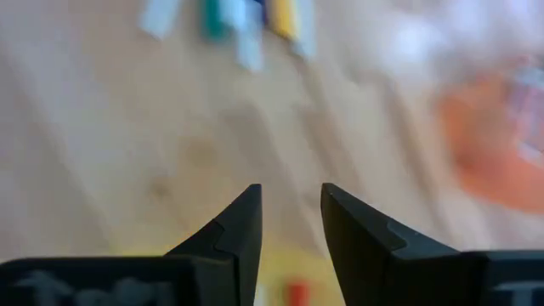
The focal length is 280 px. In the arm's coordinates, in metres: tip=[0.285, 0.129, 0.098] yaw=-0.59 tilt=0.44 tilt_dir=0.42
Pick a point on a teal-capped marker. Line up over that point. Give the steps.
Teal-capped marker: at (214, 28)
Going straight down, the gripper lands at: (248, 177)
Error right in the image ≈ -0.028 m
Error up in the image ≈ 0.112 m
Image right, in the arm's axes = (cos(yaw), sin(yaw)) = (cos(-0.59), sin(-0.59)) = (0.831, -0.556)
Image up, in the arm's axes = (-sin(yaw), cos(yaw)) = (0.556, 0.831)
Move = error right · image right + error up · image up = -0.028 · (0.831, -0.556) + 0.112 · (0.556, 0.831) = (0.039, 0.109) m
Goal = tip + move = (0.285, 0.129) + (0.039, 0.109) = (0.324, 0.238) m
Length of the move = √(0.039² + 0.109²) = 0.116 m
Lined up before the move (within 0.02 m)? 0.116 ≥ 0.02, so no
